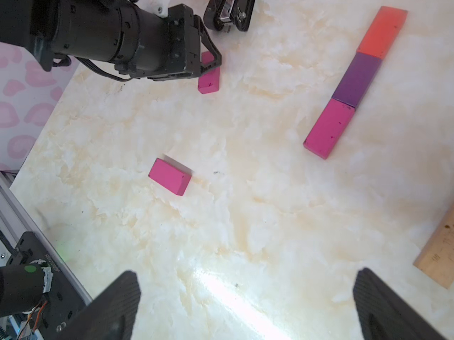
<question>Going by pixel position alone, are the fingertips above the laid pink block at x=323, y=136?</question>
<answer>No.</answer>
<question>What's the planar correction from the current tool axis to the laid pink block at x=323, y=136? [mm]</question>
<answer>Right by 90 mm / down by 21 mm.</answer>
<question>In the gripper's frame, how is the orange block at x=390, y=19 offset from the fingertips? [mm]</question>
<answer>Right by 168 mm / up by 89 mm / forward by 246 mm.</answer>
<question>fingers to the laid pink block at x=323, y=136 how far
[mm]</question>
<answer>206 mm.</answer>
